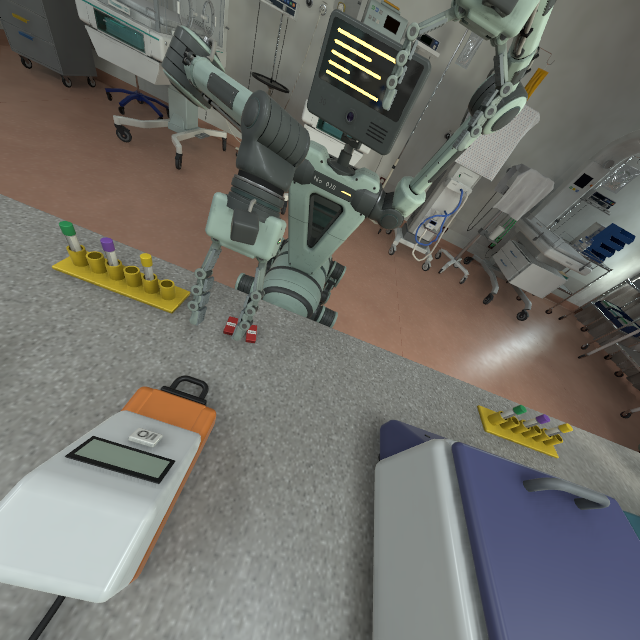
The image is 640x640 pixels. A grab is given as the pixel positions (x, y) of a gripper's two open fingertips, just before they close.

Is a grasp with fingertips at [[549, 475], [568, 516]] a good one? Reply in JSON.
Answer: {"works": true}

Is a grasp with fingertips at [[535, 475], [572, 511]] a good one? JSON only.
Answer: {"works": false, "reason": "finger_hits_object"}

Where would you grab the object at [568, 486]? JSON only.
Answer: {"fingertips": [[546, 466], [569, 525]]}

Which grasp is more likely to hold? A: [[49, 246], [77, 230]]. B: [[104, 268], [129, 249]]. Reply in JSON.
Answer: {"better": "B", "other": "off_balance"}

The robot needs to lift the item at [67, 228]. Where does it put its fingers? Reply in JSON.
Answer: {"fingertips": [[96, 247], [131, 259]]}

